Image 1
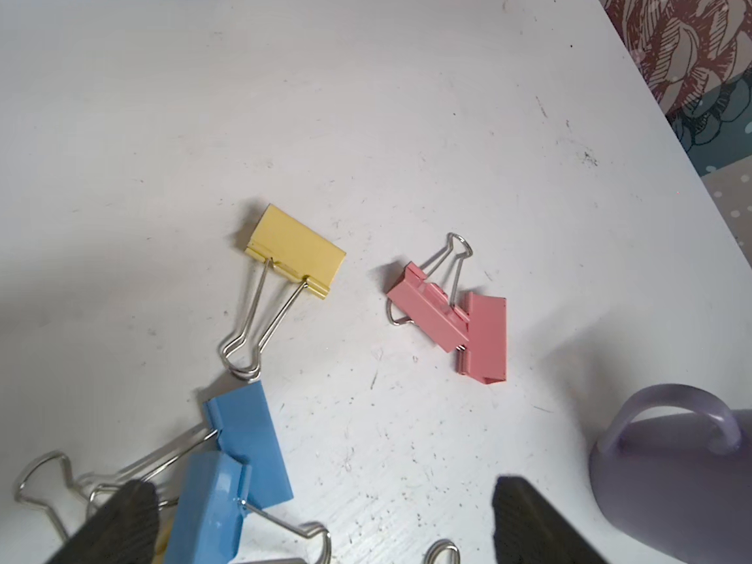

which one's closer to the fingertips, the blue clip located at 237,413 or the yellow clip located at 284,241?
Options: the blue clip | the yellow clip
the blue clip
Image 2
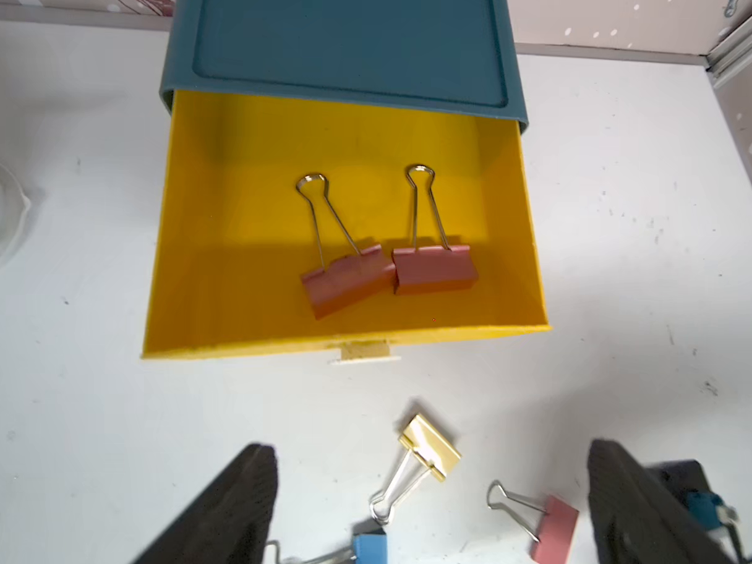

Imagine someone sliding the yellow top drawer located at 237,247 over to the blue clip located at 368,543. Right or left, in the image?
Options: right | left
right
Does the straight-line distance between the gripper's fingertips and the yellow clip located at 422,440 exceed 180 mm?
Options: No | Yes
Yes
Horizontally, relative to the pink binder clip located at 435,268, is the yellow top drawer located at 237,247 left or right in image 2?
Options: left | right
left
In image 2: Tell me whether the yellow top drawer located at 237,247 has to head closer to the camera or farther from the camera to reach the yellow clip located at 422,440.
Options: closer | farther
farther
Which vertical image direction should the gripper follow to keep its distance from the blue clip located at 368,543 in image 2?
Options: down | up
up
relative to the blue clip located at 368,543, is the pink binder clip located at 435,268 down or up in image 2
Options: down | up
up
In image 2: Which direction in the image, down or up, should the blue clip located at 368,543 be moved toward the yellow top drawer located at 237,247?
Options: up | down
up
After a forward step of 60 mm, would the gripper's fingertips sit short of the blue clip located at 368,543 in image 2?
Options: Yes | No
Yes
